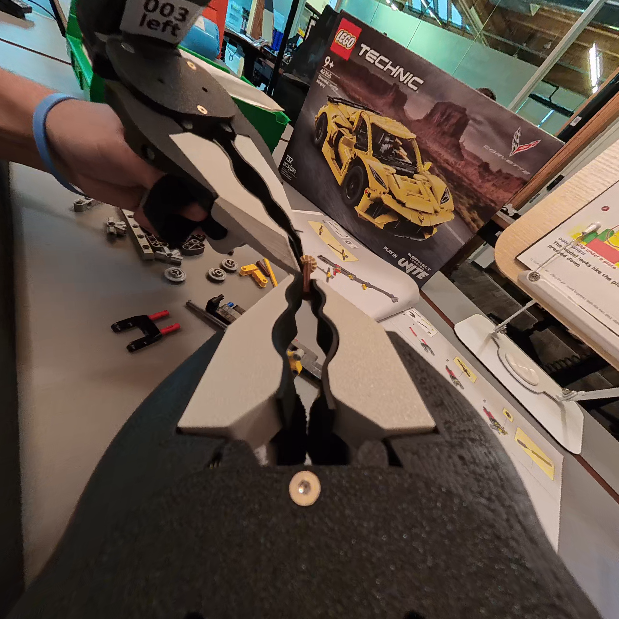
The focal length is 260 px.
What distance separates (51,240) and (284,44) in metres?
2.952

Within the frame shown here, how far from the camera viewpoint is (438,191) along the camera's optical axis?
16.34 inches

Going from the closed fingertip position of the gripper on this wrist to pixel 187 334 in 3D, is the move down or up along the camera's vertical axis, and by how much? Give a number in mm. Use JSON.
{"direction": "down", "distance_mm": 36}

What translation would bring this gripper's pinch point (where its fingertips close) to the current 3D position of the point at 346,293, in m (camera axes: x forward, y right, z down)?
(0.197, 0.051, -0.006)

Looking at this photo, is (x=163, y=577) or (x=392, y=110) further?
(x=392, y=110)

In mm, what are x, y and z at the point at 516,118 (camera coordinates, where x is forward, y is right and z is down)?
(343, 273, -253)

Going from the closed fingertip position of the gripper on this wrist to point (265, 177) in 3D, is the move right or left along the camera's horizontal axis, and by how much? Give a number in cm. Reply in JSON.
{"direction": "left", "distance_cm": 2.9}

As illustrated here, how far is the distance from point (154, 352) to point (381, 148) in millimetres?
453

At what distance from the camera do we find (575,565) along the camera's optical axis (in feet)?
0.768

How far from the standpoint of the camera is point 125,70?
0.434 ft

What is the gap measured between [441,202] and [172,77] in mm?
398

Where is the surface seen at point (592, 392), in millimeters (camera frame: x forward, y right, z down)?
(385, 419, 123)

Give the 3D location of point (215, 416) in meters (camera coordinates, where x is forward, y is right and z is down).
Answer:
(0.067, -0.024, 0.028)

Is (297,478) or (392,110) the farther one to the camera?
(392,110)

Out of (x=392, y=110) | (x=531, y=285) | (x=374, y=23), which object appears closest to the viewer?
(x=531, y=285)

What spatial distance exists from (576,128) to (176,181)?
1618 millimetres

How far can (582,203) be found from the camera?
0.333 meters

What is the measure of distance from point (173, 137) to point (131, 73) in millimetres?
35

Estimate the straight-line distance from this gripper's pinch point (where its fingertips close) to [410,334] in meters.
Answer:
0.257

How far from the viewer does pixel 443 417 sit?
0.066m

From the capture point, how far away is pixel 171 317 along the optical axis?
0.220 meters

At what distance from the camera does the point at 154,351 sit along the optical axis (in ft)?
0.638

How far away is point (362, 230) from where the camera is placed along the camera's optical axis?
50.2 cm

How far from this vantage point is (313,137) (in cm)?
48.7

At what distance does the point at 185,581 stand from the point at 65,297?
22.8 centimetres

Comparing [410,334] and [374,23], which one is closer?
[410,334]

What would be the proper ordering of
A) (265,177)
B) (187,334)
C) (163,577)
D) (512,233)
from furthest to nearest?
(512,233), (187,334), (265,177), (163,577)
